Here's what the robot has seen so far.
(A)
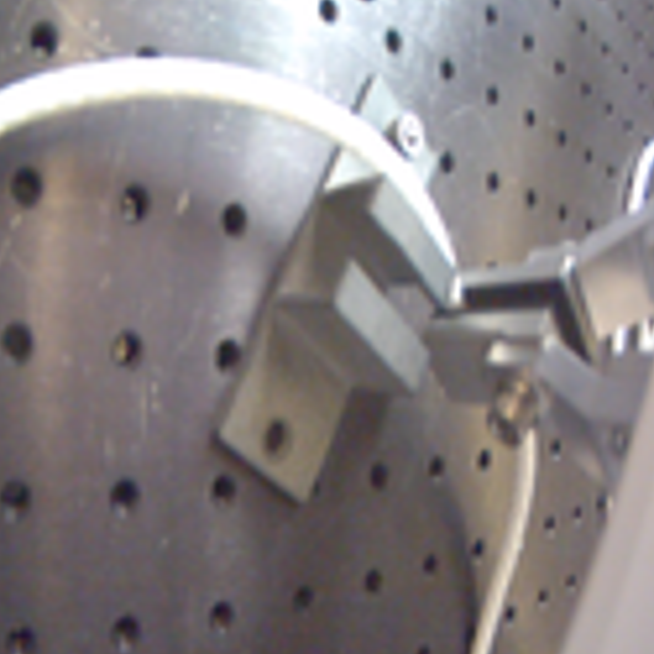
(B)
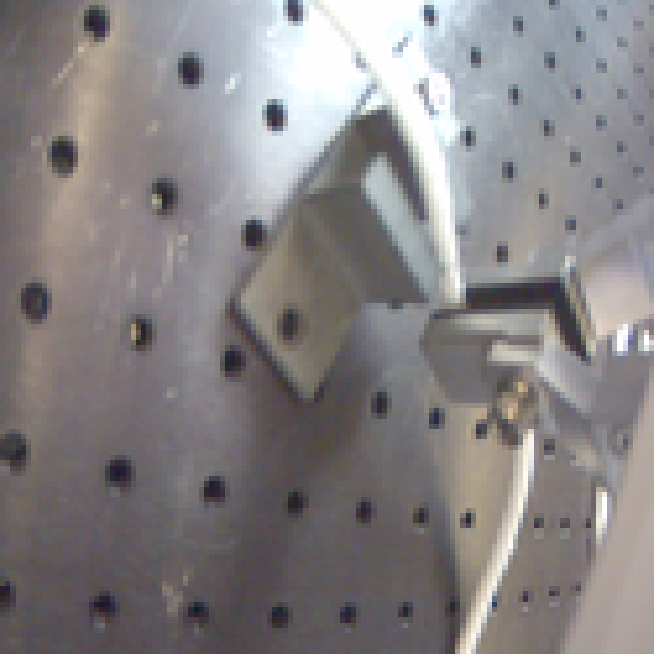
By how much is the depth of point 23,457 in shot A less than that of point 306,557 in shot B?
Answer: 4.6 centimetres
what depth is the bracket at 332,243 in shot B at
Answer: ~14.2 centimetres
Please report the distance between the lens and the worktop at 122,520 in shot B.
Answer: ~11.6 centimetres
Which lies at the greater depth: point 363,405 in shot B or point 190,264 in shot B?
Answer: Point 363,405 in shot B
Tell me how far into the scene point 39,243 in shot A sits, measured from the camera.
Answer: ~10.1 centimetres
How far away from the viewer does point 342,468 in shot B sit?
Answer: ~15.2 centimetres
